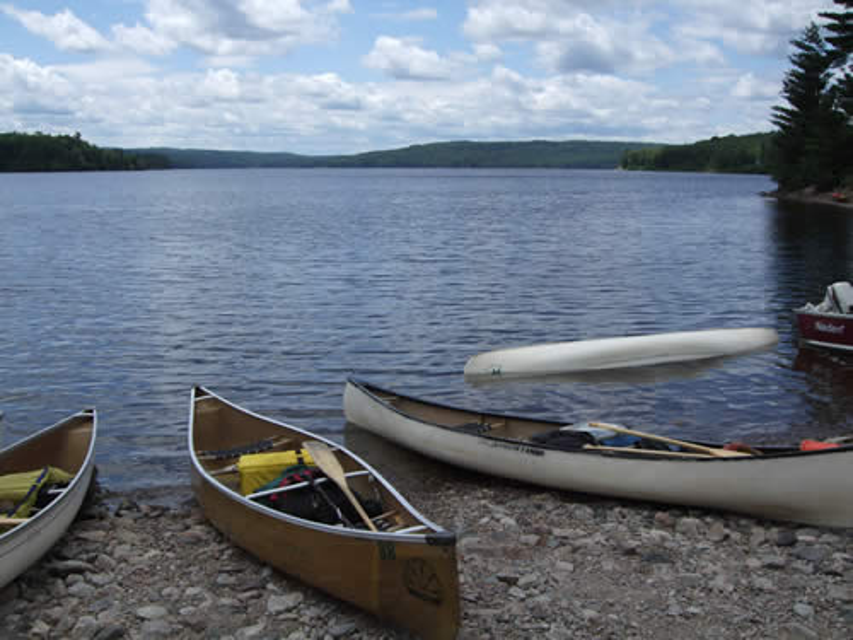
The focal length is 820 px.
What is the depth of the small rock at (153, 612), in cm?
779.3
